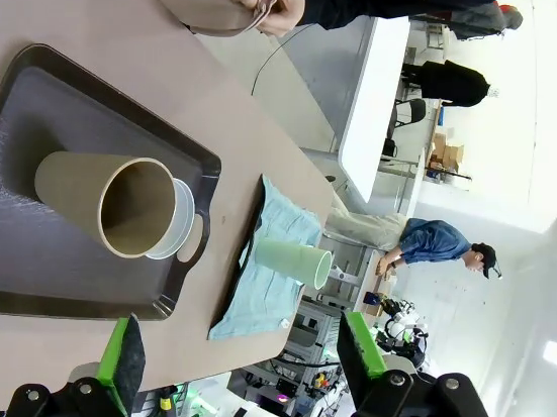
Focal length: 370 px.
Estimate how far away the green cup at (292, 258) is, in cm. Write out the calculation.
Actual size: about 7.2 cm
Opposite edges: (287, 275), (297, 244)
Size in the image = sqrt((297 - 287)^2 + (275 - 244)^2) = 33 px
Distance = focal length * actual size / size in the image = 370 * 7.2 / 33 = 80.7 cm
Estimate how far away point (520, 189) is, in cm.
390.2
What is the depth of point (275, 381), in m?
2.453
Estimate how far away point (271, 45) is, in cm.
220.9
